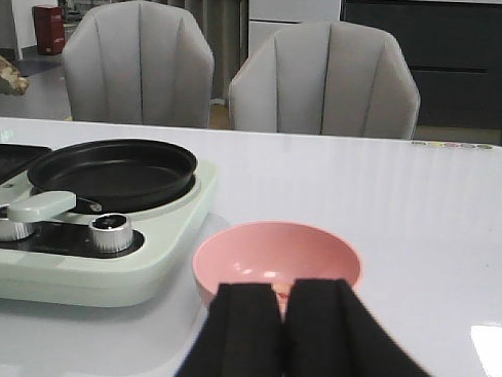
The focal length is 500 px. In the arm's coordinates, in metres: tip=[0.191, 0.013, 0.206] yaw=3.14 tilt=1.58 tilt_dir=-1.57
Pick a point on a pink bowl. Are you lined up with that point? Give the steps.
Pink bowl: pixel (277, 254)
Where the gripper would land, going straight down: (284, 320)
Offset right in the image ≈ 0.000 m
Offset up in the image ≈ 0.293 m
Image right, in the arm's axes = (cos(yaw), sin(yaw)) = (cos(3.14), sin(3.14)) = (-1.000, 0.002)
Image up, in the arm's axes = (-sin(yaw), cos(yaw)) = (-0.002, -1.000)
Move = offset right × image right + offset up × image up = 0.000 × (-1.000, 0.002) + 0.293 × (-0.002, -1.000) = (-0.001, -0.293) m
New position = tip + move = (0.191, 0.013) + (-0.001, -0.293) = (0.190, -0.280) m
Length of the move = √((-0.001)² + (-0.293)²) = 0.293 m
Lined up (within 0.02 m)? 0.293 ≥ 0.02, so no
